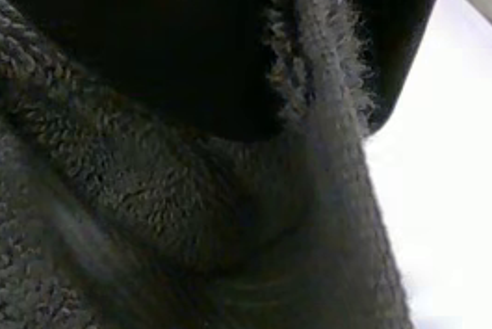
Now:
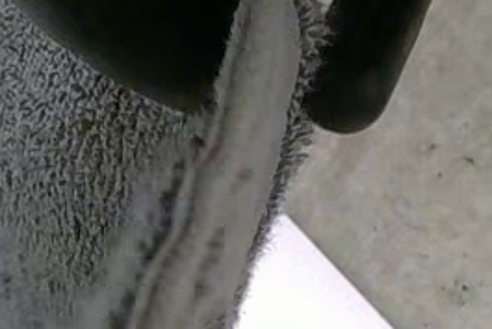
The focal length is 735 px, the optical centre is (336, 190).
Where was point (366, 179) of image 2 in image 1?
out of view
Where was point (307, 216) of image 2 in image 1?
out of view
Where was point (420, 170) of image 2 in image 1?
out of view
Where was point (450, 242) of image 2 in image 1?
out of view
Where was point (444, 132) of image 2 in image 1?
out of view
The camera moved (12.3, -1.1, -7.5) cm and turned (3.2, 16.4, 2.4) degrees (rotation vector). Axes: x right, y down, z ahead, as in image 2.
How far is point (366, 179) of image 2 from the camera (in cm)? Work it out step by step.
Match in image 1: out of view, so can't triangulate
Depth by eye ~ 72.0 cm
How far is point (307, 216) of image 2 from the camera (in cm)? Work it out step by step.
Match in image 1: out of view, so can't triangulate
Depth by eye ~ 74.6 cm
